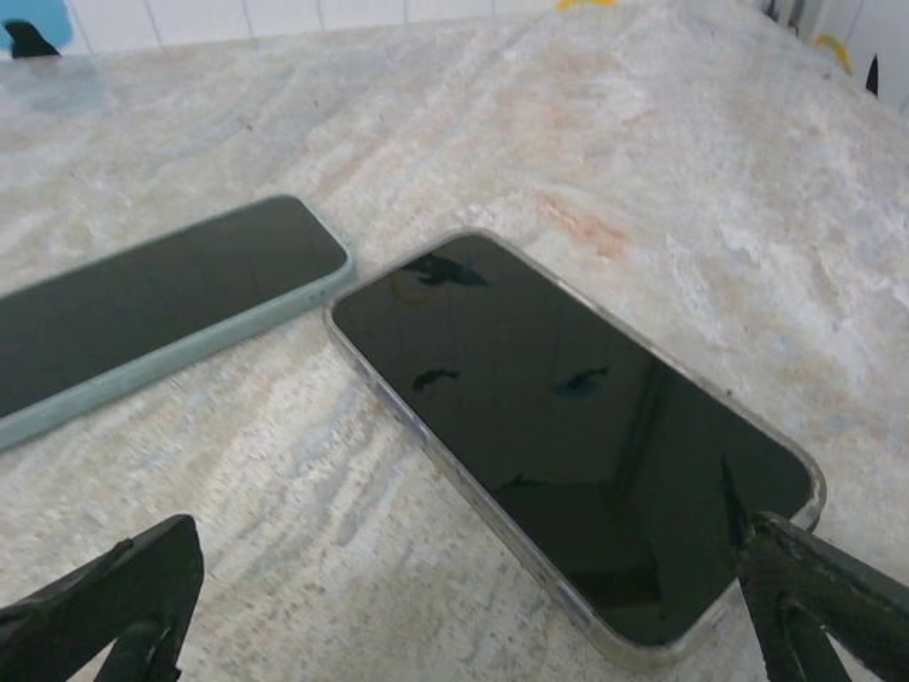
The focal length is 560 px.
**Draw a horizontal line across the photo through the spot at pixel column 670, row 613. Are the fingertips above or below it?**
above

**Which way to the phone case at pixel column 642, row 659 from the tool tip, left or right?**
right

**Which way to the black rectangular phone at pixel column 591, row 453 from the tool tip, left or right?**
right

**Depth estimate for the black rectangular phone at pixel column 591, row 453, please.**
150mm

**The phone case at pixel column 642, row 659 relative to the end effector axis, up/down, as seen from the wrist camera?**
down by 41mm

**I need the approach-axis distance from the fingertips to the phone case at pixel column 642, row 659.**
7mm

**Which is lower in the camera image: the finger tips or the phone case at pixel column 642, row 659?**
the phone case at pixel column 642, row 659

